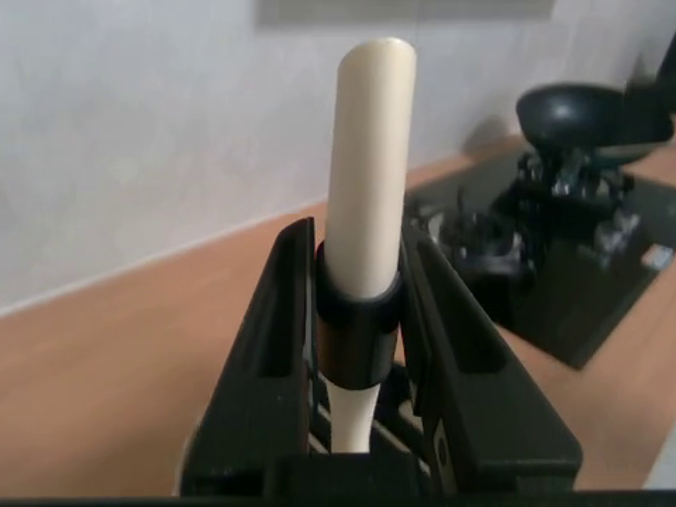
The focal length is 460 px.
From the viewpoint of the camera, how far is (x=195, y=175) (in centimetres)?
63.9

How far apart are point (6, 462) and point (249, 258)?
14.86 inches

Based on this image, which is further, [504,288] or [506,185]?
[506,185]

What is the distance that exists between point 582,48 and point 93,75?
122.9cm

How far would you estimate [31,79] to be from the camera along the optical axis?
0.45 m

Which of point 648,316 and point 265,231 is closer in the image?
point 648,316

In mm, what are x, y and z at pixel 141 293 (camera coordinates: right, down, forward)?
(-250, 51, 567)

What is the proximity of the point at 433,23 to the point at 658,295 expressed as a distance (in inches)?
21.51

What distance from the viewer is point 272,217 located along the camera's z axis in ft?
2.59

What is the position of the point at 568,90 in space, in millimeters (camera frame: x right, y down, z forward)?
(480, -341, 972)

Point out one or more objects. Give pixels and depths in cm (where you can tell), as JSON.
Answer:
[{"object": "cream handle", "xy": [368, 211]}, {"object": "dark pan", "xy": [590, 120], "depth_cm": 96.9}]

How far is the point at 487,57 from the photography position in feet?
3.09

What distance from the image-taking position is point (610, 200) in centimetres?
80.2

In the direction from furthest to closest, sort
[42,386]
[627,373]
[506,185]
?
[506,185] → [627,373] → [42,386]

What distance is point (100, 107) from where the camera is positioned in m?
0.51

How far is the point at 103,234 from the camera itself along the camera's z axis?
0.58 metres

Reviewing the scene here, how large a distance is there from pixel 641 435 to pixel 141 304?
55.7 cm

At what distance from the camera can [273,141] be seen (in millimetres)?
719
